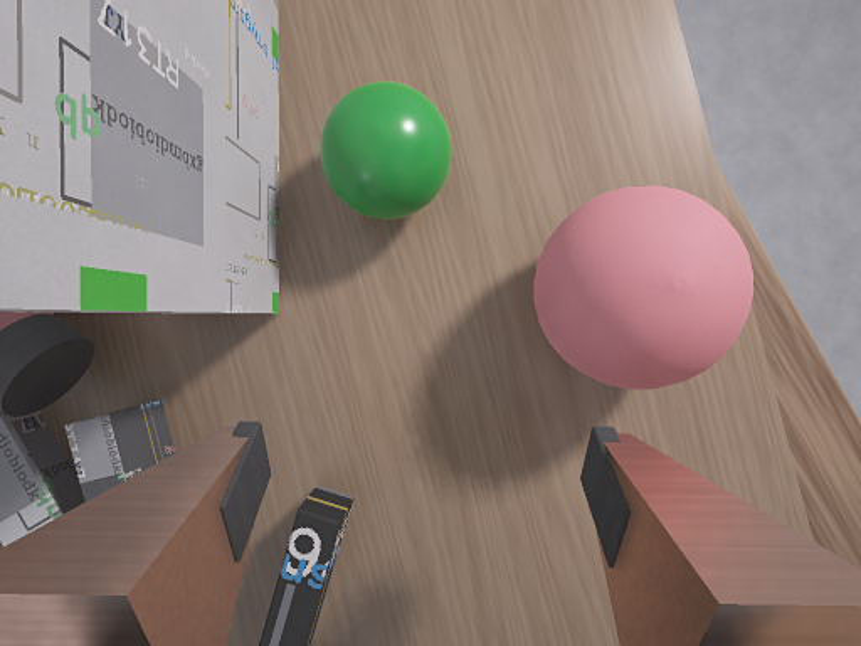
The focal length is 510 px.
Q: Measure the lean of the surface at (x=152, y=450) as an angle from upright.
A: 0 degrees
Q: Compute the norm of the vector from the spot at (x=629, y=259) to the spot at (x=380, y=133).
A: 7 cm
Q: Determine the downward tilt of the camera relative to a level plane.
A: 87 degrees
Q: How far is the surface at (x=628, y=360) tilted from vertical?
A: 42 degrees
